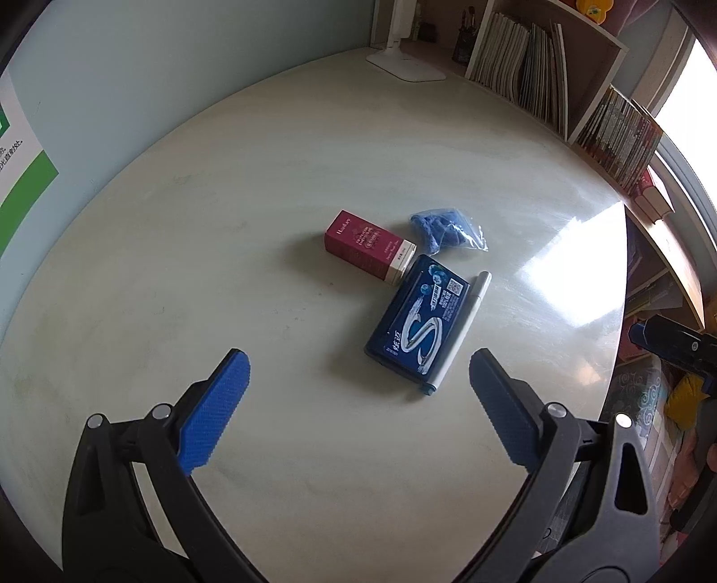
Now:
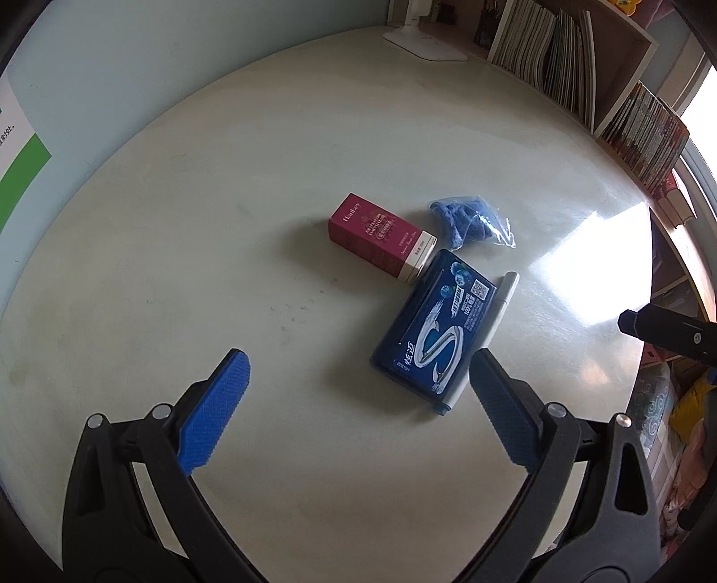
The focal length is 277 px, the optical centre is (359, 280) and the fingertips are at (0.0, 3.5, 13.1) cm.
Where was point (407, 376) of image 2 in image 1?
[395, 360]
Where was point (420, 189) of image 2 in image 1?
[402, 203]
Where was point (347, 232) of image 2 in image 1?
[340, 243]
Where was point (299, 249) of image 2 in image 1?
[299, 260]
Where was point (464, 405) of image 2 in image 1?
[448, 385]
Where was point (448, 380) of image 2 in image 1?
[431, 362]
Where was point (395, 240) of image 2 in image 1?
[380, 248]
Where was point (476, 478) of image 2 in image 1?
[464, 453]
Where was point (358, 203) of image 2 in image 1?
[349, 218]
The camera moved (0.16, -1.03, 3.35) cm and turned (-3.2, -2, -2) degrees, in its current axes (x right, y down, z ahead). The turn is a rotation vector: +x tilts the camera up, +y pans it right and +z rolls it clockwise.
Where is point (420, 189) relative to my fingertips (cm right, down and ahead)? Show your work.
Same point in image 1: (402, 203)
Lens distortion: small
Without the rotation = (402, 203) rotated by (3.2, 2, 2) degrees = (416, 187)
Disparity in x = 416 - 420 = -4 px, too small to triangulate
Depth by eye: about 22.8 cm
Right of the camera: about 5.3 cm
Down from the camera: about -8.0 cm
From the fingertips = (right, down, depth) - fingertips = (5.3, -8.0, 22.8) - (0.0, 3.5, 13.1) = (5.3, -11.5, 9.7) cm
Between the fingers? no
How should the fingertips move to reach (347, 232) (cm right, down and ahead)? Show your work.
Same point in image 1: (340, 243)
Lens distortion: small
Without the rotation = (340, 243) rotated by (3.2, 2, 2) degrees = (351, 227)
Disparity in y = 227 - 232 = -5 px, too small to triangulate
Depth by eye: about 17.9 cm
Right of the camera = (x - centre x) * depth / focal length = (347 - 359) * 17.9 / 277 = -0.8 cm
Down from the camera = (y - centre y) * depth / focal length = (232 - 280) * 17.9 / 277 = -3.1 cm
From the fingertips = (right, down, depth) - fingertips = (-0.8, -3.1, 17.9) - (0.0, 3.5, 13.1) = (-0.8, -6.6, 4.8) cm
Between the fingers? no
